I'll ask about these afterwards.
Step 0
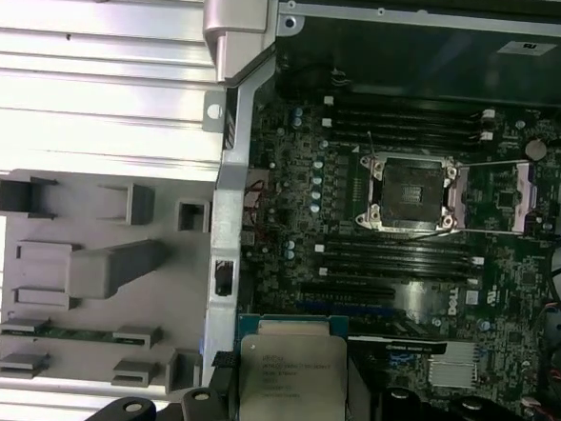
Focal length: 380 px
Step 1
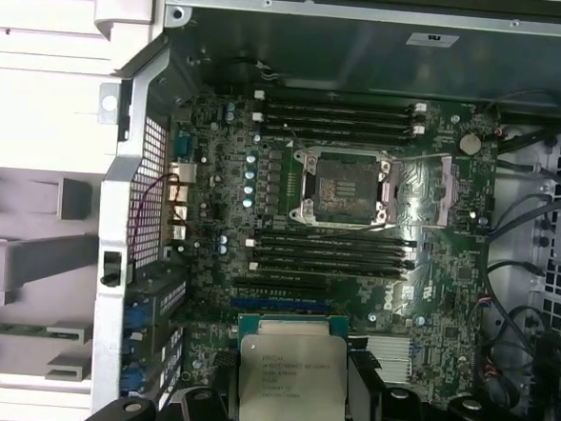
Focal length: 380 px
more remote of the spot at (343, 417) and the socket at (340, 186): the socket at (340, 186)
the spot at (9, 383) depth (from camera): 0.371 m
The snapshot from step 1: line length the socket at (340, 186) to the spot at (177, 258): 0.168 m
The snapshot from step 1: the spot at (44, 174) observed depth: 0.367 m
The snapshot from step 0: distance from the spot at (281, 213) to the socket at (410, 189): 0.125 m
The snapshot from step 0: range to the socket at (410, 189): 0.363 m
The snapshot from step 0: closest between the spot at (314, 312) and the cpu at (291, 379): the cpu at (291, 379)
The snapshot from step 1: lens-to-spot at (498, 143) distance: 0.377 m
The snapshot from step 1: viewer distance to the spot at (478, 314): 0.367 m
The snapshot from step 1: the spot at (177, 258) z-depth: 0.349 m
